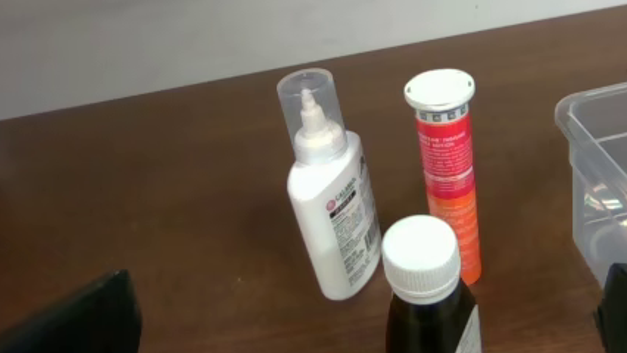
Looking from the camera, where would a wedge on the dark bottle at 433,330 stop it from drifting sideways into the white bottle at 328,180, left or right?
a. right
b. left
b. left
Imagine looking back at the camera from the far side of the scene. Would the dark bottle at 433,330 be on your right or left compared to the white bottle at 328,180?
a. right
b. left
b. left
